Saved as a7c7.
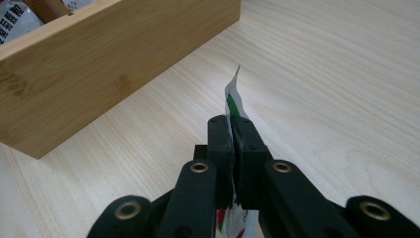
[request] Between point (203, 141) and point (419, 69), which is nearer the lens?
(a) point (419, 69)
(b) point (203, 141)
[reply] b
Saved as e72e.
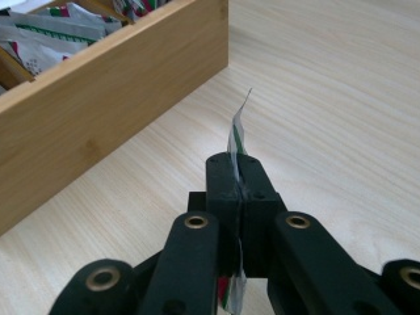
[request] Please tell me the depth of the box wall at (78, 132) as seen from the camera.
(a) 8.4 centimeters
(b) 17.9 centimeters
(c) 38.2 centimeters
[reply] b
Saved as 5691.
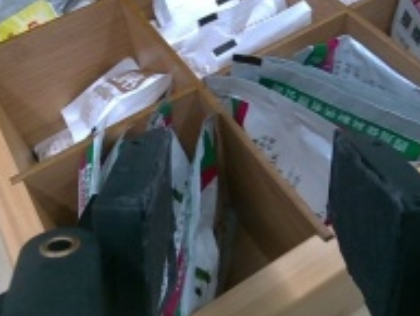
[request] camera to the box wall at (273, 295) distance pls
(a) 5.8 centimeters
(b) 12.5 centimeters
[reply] b
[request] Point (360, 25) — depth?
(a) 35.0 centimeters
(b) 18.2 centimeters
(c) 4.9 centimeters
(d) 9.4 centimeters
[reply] b
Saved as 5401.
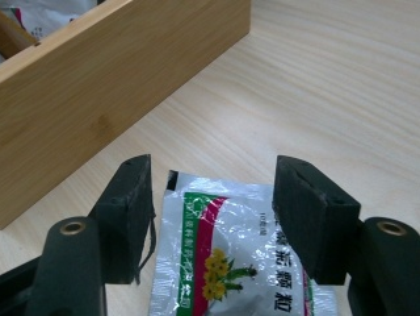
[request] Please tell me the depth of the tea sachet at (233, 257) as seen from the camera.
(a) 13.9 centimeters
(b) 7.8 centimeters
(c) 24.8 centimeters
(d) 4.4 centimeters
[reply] a
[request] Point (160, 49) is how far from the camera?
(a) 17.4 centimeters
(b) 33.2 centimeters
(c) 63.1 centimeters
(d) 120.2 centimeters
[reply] a
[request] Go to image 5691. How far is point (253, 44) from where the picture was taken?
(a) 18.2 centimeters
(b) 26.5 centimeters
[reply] a
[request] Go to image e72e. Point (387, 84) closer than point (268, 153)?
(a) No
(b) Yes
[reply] a
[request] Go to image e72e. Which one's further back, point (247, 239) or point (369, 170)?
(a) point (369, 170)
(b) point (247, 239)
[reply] a
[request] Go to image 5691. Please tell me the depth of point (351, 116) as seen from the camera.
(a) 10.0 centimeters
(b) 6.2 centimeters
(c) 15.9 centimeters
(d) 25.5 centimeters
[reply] c
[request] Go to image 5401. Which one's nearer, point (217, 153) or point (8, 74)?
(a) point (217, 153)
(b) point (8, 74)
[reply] b
